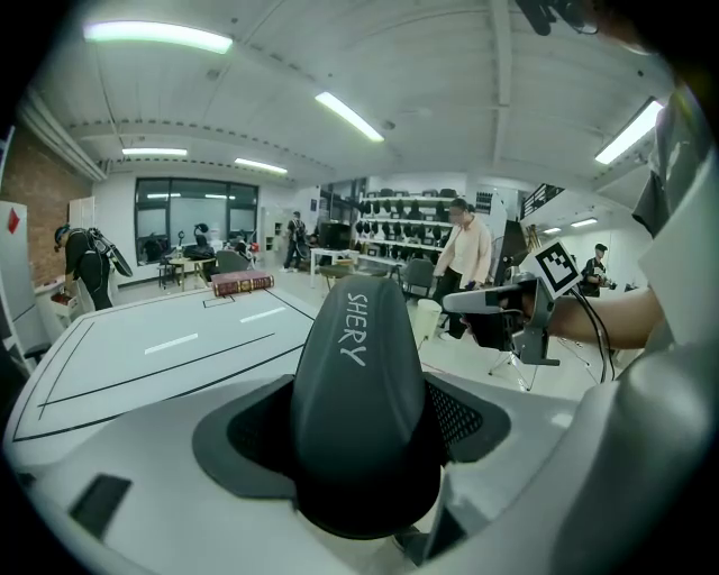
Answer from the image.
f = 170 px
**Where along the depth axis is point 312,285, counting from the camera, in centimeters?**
327.9cm

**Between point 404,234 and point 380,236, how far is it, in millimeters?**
515mm

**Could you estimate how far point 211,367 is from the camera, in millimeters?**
217mm

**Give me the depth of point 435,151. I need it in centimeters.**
256.1cm

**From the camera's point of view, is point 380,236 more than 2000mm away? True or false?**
true

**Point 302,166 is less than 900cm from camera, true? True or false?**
true

